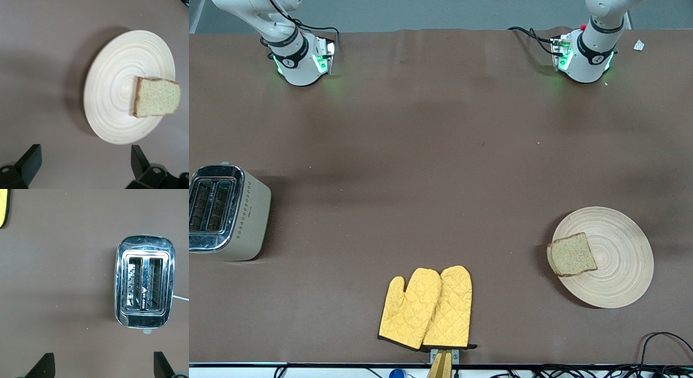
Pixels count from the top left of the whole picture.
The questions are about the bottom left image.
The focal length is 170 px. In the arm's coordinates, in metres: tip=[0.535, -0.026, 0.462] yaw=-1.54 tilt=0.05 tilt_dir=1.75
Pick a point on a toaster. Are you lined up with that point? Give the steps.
Toaster: pixel (145, 288)
Spot straight below the gripper: (115, 302)
Gap right in the picture: about 0.079 m
Gap up in the picture: about 0.041 m
Picture right, in the arm's axes = (cos(yaw), sin(yaw)) = (cos(-1.54), sin(-1.54)) = (0.031, -1.000)
Picture up, in the arm's axes = (-sin(yaw), cos(yaw)) = (1.000, 0.031)
Move = gap right * picture right + gap up * picture up = 0.079 * (0.031, -1.000) + 0.041 * (1.000, 0.031) = (0.043, -0.078) m
New position = tip + move = (0.535, -0.026) + (0.043, -0.078) = (0.578, -0.104) m
Length of the move = sqrt(0.043^2 + (-0.078)^2) = 0.089 m
Lined up (within 0.02 m)? 0.089 >= 0.02, so no
